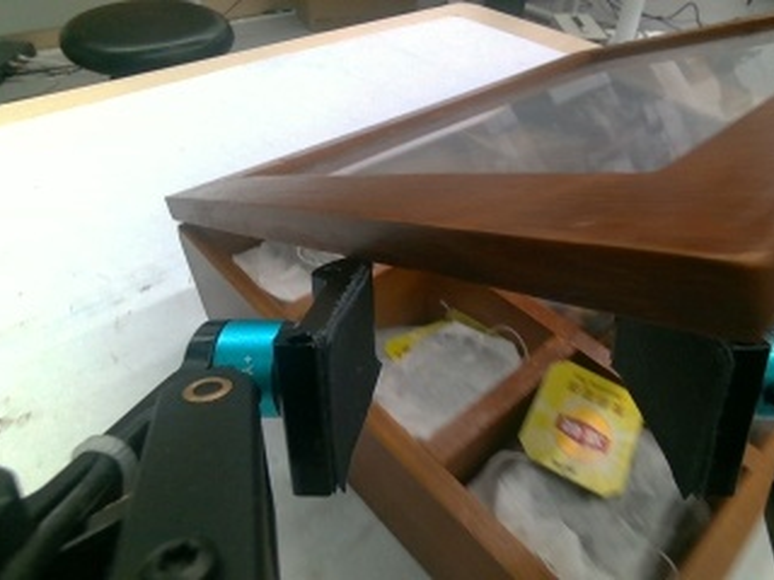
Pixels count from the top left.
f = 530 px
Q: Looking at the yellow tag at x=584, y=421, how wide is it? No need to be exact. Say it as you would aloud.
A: twenty-eight millimetres
